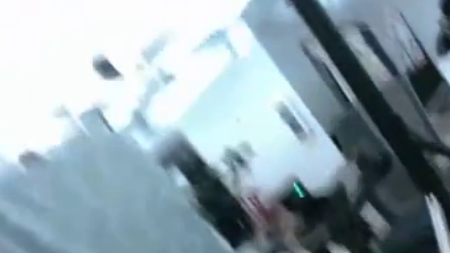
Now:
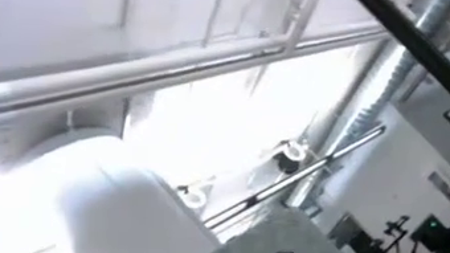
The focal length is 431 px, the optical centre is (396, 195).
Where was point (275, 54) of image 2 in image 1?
out of view
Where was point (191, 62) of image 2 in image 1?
out of view
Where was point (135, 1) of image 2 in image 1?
out of view
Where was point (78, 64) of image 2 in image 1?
out of view
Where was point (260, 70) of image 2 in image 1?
out of view
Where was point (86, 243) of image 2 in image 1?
out of view
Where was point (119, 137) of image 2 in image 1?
out of view
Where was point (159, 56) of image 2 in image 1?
out of view
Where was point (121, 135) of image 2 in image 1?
out of view
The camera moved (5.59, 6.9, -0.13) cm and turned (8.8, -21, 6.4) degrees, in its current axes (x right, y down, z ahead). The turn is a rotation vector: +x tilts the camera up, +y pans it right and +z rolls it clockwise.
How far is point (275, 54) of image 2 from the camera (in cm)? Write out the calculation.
Match in image 1: out of view, so can't triangulate
Depth by eye ≈ 345.0 cm
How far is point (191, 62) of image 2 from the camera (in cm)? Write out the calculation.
Match in image 1: out of view, so can't triangulate
Depth by eye ≈ 288.7 cm
